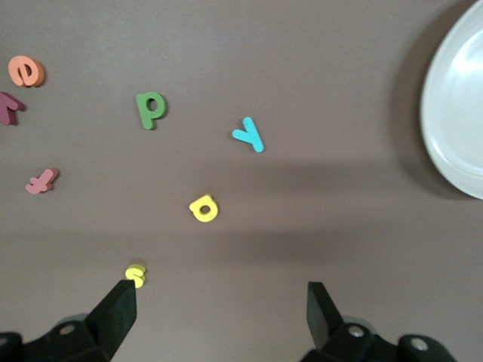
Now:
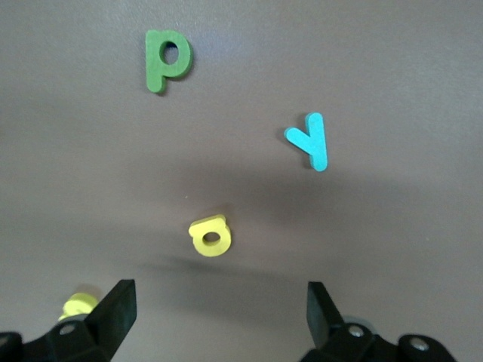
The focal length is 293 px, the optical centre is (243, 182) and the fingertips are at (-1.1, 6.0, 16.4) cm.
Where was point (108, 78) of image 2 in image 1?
[120, 127]
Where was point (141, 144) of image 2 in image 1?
[149, 161]
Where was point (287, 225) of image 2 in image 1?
[252, 192]
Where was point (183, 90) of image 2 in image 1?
[165, 123]
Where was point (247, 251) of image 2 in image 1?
[230, 214]
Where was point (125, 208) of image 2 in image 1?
[148, 203]
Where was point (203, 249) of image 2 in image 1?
[201, 217]
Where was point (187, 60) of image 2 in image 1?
[163, 106]
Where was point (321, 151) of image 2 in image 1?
[257, 140]
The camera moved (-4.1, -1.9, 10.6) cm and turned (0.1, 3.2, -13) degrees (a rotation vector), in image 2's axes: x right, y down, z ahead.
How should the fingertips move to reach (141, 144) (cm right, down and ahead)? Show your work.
In image 1: (149, 161)
Lens distortion: small
Without the rotation = (149, 161) rotated by (-0.1, -3.2, 13) degrees = (138, 138)
Shift in y = 138 - 144 = -6 px, too small to triangulate
Estimated depth ≈ 17.8 cm
Right of the camera = (x - centre x) × depth / focal length = (141 - 243) × 17.8 / 293 = -6.2 cm
Down from the camera = (y - centre y) × depth / focal length = (144 - 182) × 17.8 / 293 = -2.3 cm
From the fingertips = (right, down, depth) - fingertips = (-6.2, -2.3, 17.8) - (-1.1, 6.0, 16.4) = (-5.1, -8.3, 1.4) cm
Would closing now pinch that exact spot? no
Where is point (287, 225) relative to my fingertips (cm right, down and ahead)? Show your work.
In image 1: (252, 192)
Lens distortion: small
Without the rotation = (252, 192) rotated by (-0.1, -3.2, 13) degrees = (233, 192)
Shift in x = 233 - 287 = -54 px
Pixels from centre = 233 - 243 = -10 px
Depth = (focal length × move right - pixels from centre × move ahead) / shift = (293 × (-4.1) - (-10) × 10.6) / (-54) = (-1201.3 - (-106)) / (-54) = -1095.3 / (-54) = 20.3 cm
Right of the camera = (x - centre x) × depth / focal length = (287 - 243) × 20.3 / 293 = 3.0 cm
Down from the camera = (y - centre y) × depth / focal length = (225 - 182) × 20.3 / 293 = 3.0 cm
From the fingertips = (right, down, depth) - fingertips = (3.0, 3.0, 20.3) - (-1.1, 6.0, 16.4) = (4.1, -3.0, 3.9) cm
Would closing now pinch that exact spot? no
